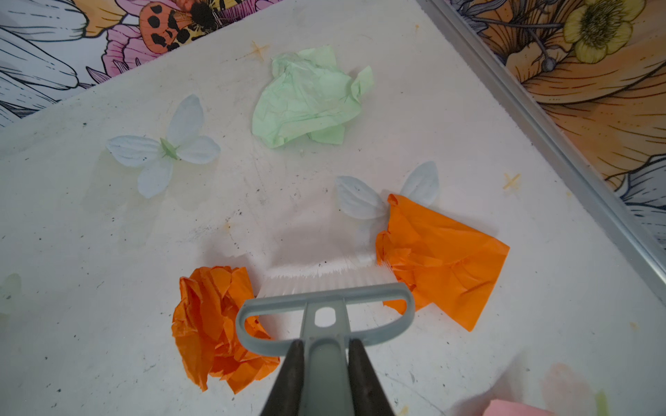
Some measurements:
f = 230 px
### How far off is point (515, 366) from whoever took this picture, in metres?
0.194 m

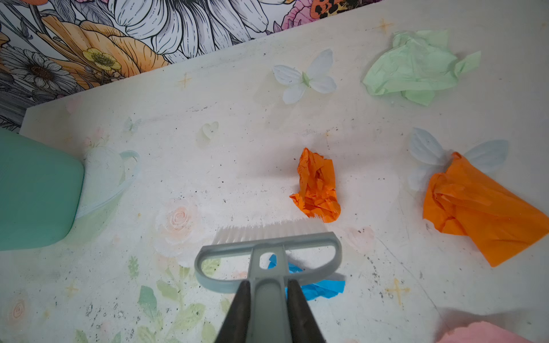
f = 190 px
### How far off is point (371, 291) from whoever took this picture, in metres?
0.234 m

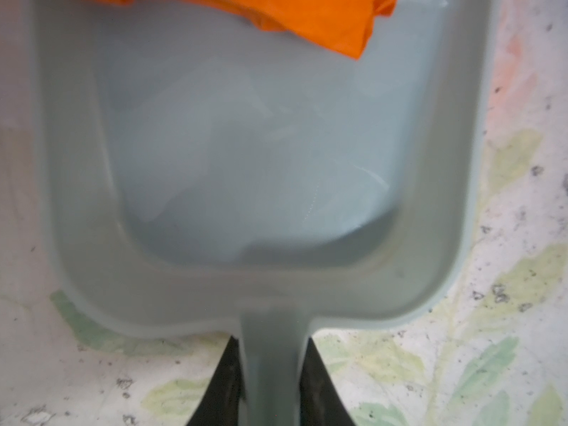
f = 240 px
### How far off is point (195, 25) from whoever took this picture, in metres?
0.070 m

